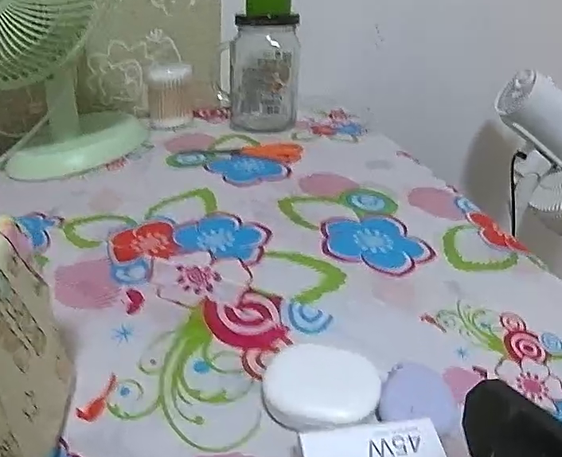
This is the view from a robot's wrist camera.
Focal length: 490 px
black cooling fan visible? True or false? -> false
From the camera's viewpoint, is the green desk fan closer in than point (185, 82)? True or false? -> true
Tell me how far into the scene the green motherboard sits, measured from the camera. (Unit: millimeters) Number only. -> no green motherboard in this image
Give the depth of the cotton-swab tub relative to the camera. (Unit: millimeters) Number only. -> 585
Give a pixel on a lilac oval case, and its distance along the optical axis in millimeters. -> (420, 395), 213 millimetres
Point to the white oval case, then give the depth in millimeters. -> (321, 387), 210 millimetres
